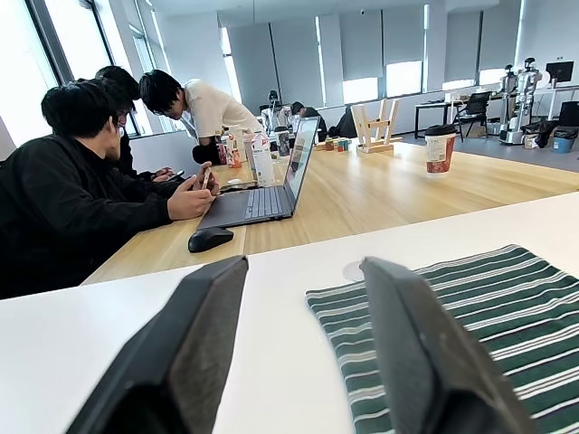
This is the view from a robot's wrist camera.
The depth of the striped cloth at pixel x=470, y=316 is 28.5 centimetres.
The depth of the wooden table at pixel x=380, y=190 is 69.4 centimetres.
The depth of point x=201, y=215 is 71.6 centimetres.
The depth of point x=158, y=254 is 53.1 centimetres.
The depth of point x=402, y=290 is 7.0 centimetres.
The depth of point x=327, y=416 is 21.8 centimetres.
